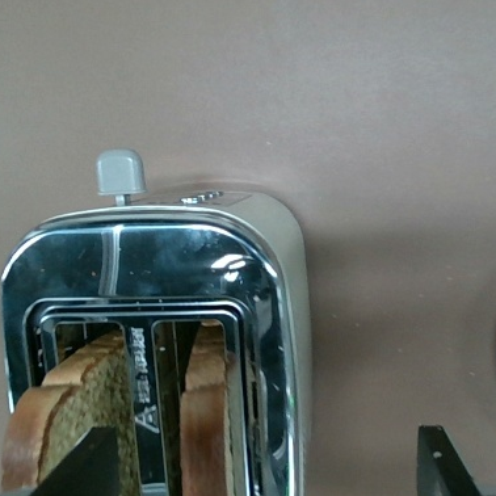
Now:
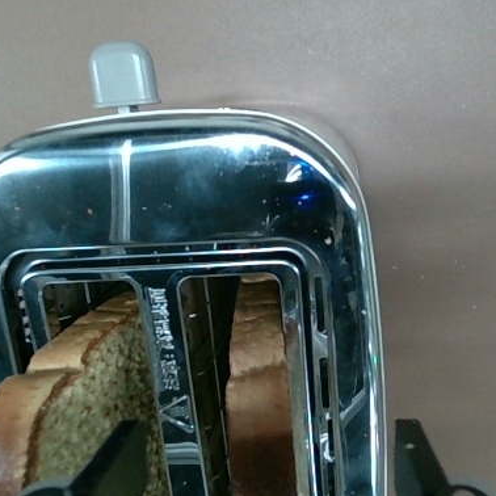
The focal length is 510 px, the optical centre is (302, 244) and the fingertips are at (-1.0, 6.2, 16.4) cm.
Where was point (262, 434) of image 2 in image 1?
[203, 427]
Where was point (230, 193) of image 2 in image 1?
[190, 265]
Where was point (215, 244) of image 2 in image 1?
[180, 299]
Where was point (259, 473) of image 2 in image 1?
[201, 455]
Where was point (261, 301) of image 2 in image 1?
[213, 339]
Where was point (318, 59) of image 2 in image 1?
[274, 149]
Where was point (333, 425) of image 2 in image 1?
[261, 431]
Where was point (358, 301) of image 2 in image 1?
[277, 340]
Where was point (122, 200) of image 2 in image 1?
[115, 266]
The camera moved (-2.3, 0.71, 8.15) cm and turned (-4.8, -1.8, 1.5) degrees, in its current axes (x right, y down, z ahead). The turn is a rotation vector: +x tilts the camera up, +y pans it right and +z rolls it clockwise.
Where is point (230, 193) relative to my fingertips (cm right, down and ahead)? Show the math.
In image 1: (190, 265)
Lens distortion: small
Without the rotation = (190, 265) rotated by (4.8, 1.8, -1.5) degrees = (207, 225)
Shift in y = 225 - 193 = 32 px
Pixels from centre = 225 - 244 = -19 px
Depth = (focal length × move down - pixels from centre × move ahead) / shift = (510 × 0.71 - (-19) × 8.15) / 32 = (362.1 - (-154.85)) / 32 = 516.95 / 32 = 16.2 cm
Right of the camera = (x - centre x) × depth / focal length = (230 - 302) × 16.2 / 510 = -2.3 cm
Down from the camera = (y - centre y) × depth / focal length = (193 - 244) × 16.2 / 510 = -1.6 cm
From the fingertips = (right, down, depth) - fingertips = (-2.3, -1.6, 16.2) - (-1.0, 6.2, 16.4) = (-1.3, -7.8, -0.2) cm
Would the fingertips close on that exact spot? no
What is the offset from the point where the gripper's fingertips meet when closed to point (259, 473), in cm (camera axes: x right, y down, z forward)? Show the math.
In image 1: (201, 455)
Lens distortion: small
Without the rotation = (201, 455) rotated by (4.8, 1.8, -1.5) degrees = (225, 408)
Shift in y = 408 - 473 = -65 px
Pixels from centre = 408 - 244 = 164 px
Depth = (focal length × move down - pixels from centre × move ahead) / shift = (510 × 0.71 - 164 × 8.15) / (-65) = (362.1 - 1336.6) / (-65) = -974.5 / (-65) = 15.0 cm
Right of the camera = (x - centre x) × depth / focal length = (259 - 302) × 15.0 / 510 = -1.3 cm
Down from the camera = (y - centre y) × depth / focal length = (473 - 244) × 15.0 / 510 = 6.7 cm
From the fingertips = (right, down, depth) - fingertips = (-1.3, 6.7, 15.0) - (-1.0, 6.2, 16.4) = (-0.3, 0.5, -1.4) cm
Would the fingertips close on that exact spot? yes
